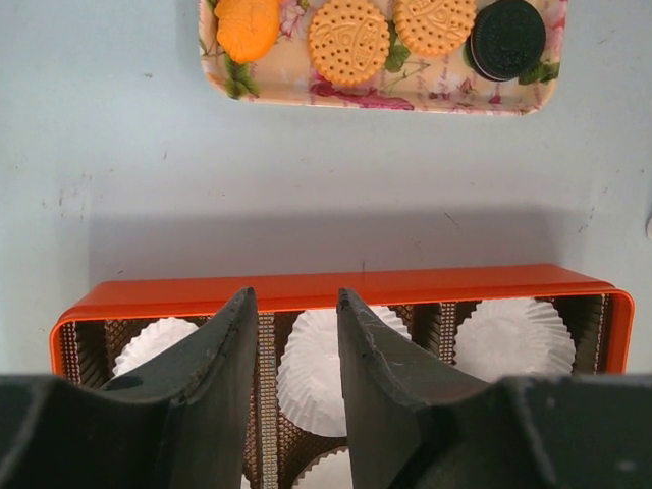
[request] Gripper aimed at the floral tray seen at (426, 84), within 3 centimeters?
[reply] no
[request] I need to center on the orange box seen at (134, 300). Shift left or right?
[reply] left
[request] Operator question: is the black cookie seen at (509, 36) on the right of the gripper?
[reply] yes
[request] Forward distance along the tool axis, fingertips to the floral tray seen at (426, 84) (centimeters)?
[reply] about 16.5 centimeters
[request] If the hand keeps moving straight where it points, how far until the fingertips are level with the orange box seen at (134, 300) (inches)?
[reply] about 1.7 inches
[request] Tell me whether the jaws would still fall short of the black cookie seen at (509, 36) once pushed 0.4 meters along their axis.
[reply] no
